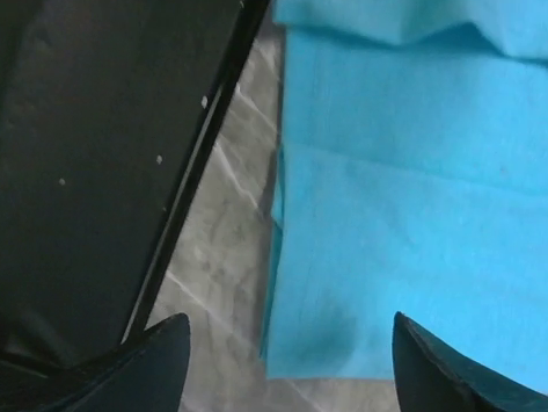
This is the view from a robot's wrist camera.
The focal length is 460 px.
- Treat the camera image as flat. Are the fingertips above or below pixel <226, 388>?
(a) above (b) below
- (a) above
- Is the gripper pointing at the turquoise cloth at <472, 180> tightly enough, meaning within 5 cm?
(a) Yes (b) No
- (b) No
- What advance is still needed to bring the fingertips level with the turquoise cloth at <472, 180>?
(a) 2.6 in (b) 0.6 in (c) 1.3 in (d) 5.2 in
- (a) 2.6 in
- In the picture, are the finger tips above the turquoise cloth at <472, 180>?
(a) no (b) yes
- (a) no
